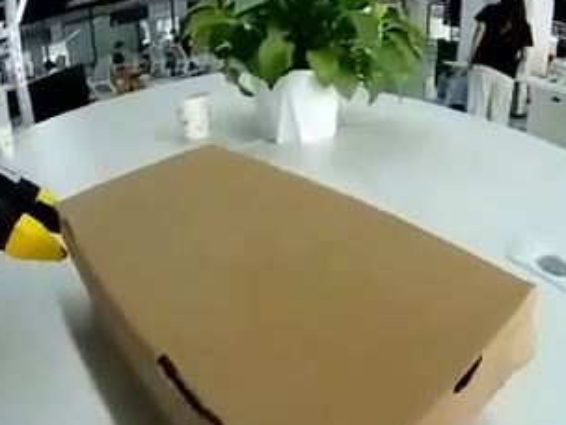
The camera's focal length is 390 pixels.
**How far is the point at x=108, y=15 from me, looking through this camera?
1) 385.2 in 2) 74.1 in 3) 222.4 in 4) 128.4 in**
3

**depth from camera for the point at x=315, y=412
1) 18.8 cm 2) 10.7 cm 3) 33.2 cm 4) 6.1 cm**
2

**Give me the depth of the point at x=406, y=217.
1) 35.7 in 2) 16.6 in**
2

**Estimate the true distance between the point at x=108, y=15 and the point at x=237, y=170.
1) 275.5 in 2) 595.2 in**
1

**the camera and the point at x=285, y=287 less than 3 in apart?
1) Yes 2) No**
2

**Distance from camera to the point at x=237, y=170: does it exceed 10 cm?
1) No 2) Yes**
2

